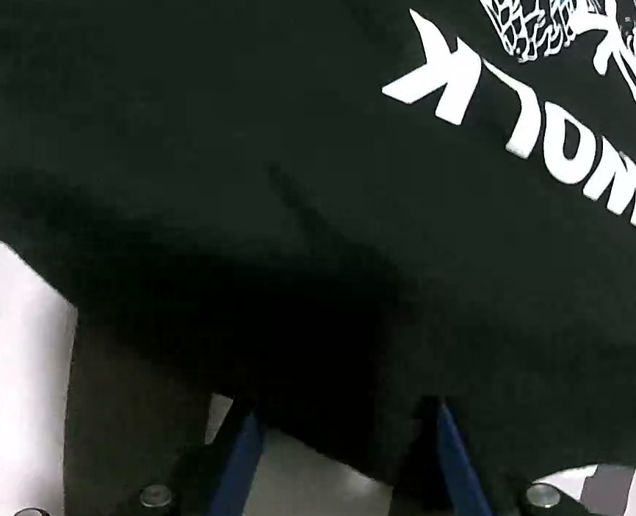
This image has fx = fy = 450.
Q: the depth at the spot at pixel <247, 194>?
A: 11.3 centimetres.
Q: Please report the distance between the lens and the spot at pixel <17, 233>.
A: That's 9.7 centimetres.
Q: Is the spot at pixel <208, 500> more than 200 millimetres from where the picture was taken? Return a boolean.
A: false
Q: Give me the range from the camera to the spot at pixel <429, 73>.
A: Close to 13.6 centimetres.
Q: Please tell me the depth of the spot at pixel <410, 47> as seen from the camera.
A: 13.4 centimetres.
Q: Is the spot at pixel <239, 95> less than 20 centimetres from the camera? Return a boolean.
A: true
